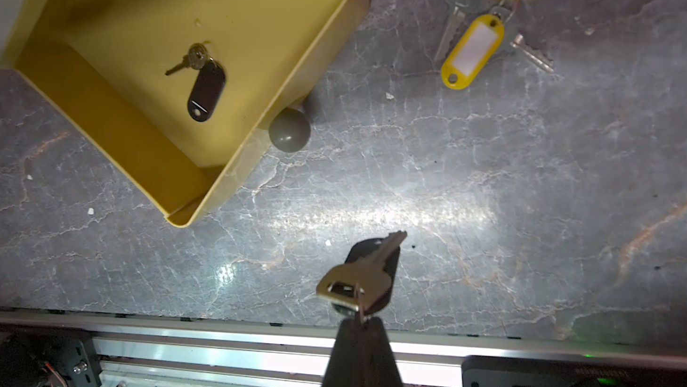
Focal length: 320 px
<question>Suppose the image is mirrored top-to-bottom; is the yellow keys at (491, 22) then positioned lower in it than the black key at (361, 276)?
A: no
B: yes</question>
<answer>B</answer>
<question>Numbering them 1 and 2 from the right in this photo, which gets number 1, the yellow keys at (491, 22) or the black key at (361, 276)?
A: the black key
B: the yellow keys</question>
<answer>B</answer>
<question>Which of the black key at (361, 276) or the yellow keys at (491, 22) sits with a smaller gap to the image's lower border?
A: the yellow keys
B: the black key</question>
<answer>B</answer>
